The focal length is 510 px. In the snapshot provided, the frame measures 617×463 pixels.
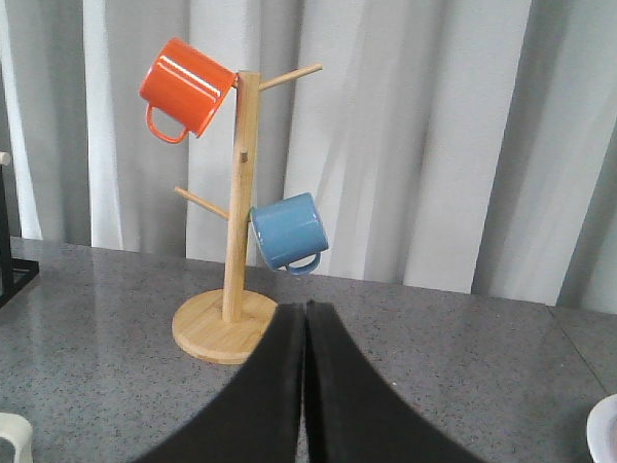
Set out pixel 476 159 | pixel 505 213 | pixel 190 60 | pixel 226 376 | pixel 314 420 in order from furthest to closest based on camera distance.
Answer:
1. pixel 505 213
2. pixel 476 159
3. pixel 226 376
4. pixel 190 60
5. pixel 314 420

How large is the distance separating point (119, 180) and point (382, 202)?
35.4cm

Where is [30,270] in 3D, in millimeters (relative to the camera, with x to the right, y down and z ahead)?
(-347, 48, 635)

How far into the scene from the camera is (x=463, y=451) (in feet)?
0.206

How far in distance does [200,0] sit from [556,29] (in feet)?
1.368

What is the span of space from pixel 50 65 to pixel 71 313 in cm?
32.0

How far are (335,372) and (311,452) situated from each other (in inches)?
0.95

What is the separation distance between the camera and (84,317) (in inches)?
22.74

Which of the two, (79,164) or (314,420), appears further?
(79,164)

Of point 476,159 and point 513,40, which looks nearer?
point 513,40

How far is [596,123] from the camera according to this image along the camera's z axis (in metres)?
0.606

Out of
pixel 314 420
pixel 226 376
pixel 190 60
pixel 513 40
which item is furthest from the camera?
pixel 513 40

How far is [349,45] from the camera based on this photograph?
578 millimetres

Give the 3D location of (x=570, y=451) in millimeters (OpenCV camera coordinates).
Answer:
(243, 203, 482)

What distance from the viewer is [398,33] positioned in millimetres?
597

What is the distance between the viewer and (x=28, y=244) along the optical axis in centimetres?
71.2

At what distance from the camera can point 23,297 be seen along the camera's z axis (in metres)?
0.596

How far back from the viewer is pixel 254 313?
60.4 centimetres

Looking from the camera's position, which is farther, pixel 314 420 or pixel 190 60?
pixel 190 60

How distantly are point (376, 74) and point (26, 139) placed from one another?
1.516 feet

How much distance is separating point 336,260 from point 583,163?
0.336 meters

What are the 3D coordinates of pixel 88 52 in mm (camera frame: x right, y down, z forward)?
(-266, -216, 611)

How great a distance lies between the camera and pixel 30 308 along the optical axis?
22.84 inches
